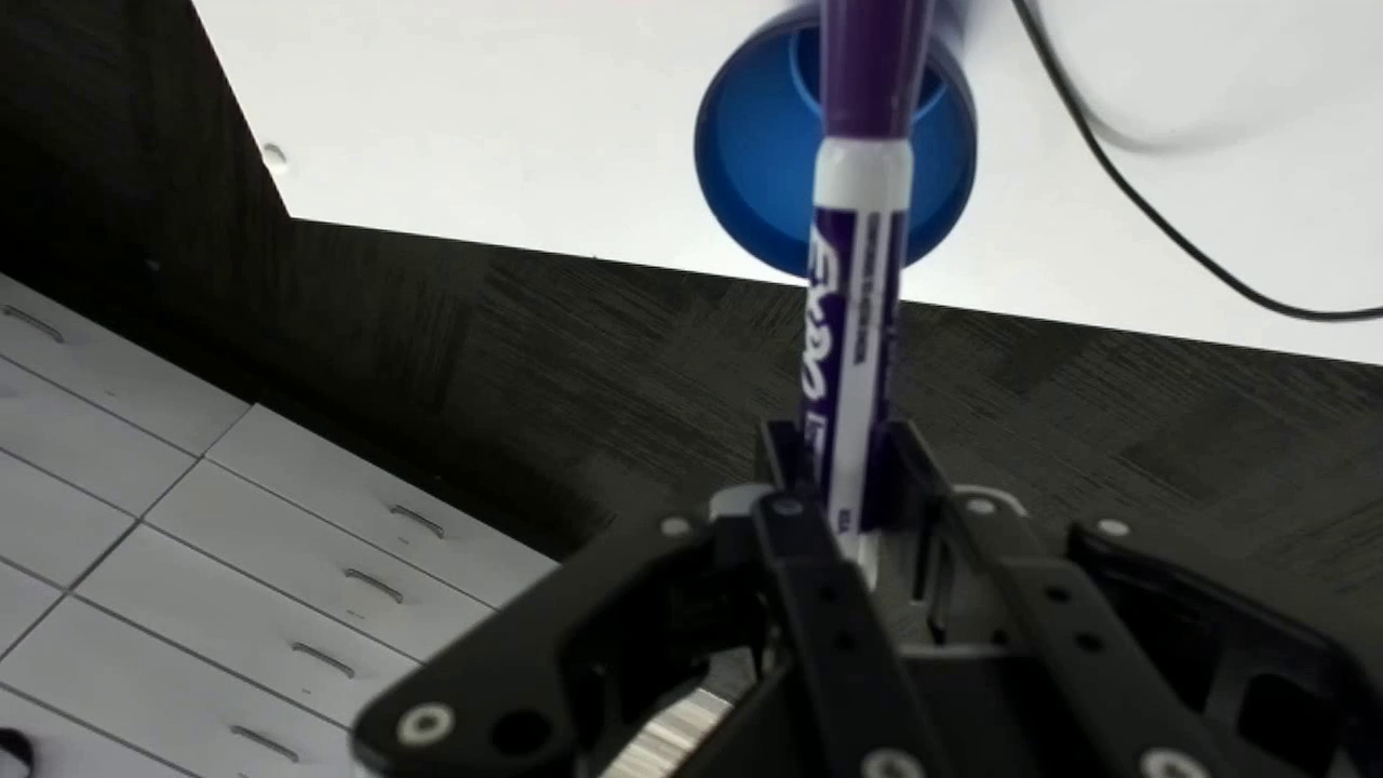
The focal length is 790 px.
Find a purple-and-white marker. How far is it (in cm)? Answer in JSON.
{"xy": [867, 63], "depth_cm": 12.3}
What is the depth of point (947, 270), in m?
0.314
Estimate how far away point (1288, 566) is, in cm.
113.5
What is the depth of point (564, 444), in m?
1.474
